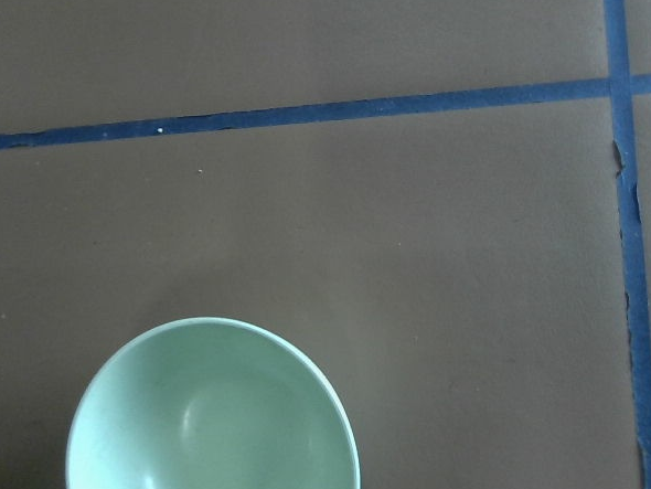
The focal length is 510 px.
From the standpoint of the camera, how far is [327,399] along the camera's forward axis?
23.8 centimetres

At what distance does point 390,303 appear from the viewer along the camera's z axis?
0.269m

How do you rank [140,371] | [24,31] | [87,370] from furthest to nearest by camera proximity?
1. [24,31]
2. [87,370]
3. [140,371]

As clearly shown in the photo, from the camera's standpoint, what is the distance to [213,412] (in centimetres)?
26.9

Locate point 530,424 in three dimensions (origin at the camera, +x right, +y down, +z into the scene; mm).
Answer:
(103, 90, 254)

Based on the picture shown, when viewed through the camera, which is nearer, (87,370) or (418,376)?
(418,376)

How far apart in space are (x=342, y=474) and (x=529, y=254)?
5.58 inches

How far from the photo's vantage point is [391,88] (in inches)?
10.88

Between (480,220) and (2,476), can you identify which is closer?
(480,220)

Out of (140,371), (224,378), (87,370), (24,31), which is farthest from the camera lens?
(24,31)

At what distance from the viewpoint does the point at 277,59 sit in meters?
0.288

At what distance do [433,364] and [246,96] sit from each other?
0.179 m

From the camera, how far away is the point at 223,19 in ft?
0.969

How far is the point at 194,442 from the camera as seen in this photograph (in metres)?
0.268

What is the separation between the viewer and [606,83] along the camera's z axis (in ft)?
0.850

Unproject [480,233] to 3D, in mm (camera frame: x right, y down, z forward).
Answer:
(80, -6, 264)

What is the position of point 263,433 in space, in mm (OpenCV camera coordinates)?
(-32, 98, 265)

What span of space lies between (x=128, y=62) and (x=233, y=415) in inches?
8.33

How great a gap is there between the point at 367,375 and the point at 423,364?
0.029 m

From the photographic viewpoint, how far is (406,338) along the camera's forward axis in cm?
26.7

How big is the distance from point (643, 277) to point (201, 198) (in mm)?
235

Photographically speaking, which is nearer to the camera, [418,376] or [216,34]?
[418,376]

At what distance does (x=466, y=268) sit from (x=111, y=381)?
18.2cm
